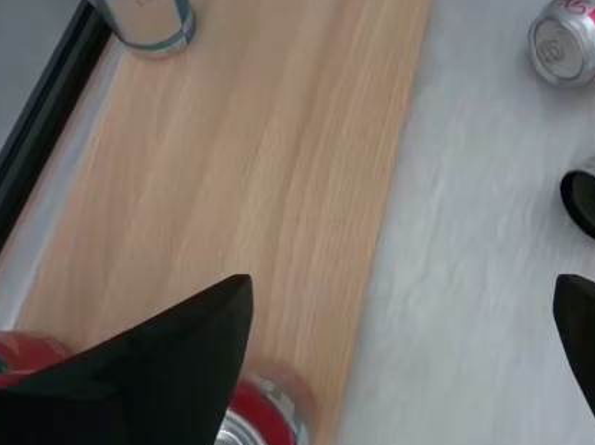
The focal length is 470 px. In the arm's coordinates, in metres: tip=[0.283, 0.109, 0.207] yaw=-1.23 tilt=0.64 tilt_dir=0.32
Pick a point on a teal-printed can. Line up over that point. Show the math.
Teal-printed can: at (138, 2)
Going straight down, the gripper lands at: (367, 330)
Offset right in the image ≈ -0.134 m
Offset up in the image ≈ 0.178 m
Image right, in the arm's axes = (cos(yaw), sin(yaw)) = (cos(-1.23), sin(-1.23)) = (0.334, -0.942)
Image up, in the arm's axes = (-sin(yaw), cos(yaw)) = (0.942, 0.334)
Move = offset right * image right + offset up * image up = -0.134 * (0.334, -0.942) + 0.178 * (0.942, 0.334) = (0.123, 0.186) m
Target = tip + move = (0.283, 0.109) + (0.123, 0.186) = (0.406, 0.295) m
Distance to move = sqrt(0.123^2 + 0.186^2) = 0.223 m
Already lined up (within 0.02 m)? 0.223 >= 0.02, so no
